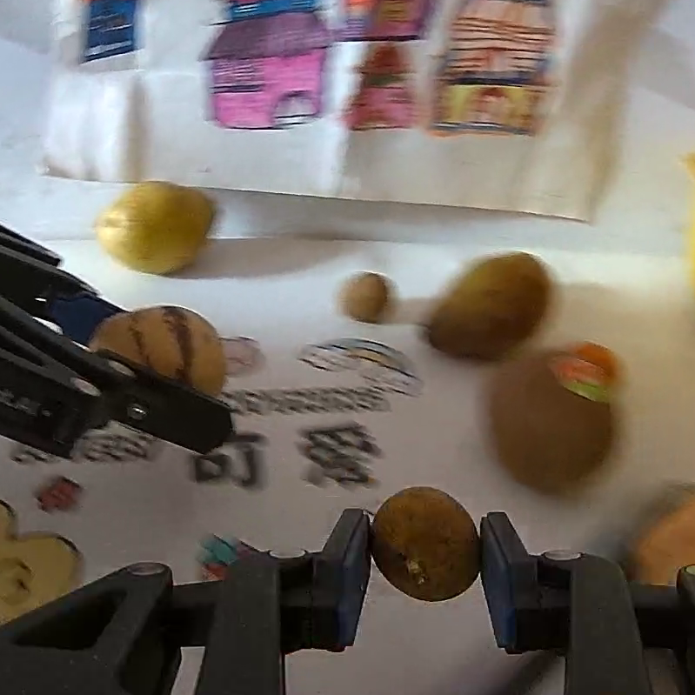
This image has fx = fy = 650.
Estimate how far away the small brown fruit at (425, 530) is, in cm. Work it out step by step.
Physical size ≈ 2.6 cm
Edge pixels: (425, 487), (425, 601)
Size in pixels = 601 - 487 = 114 px
Depth = focal length · physical size / size in pixels = 650 · 2.6 / 114 = 14.8 cm
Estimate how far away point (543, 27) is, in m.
0.37
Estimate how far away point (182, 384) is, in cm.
19.4
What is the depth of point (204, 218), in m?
0.35
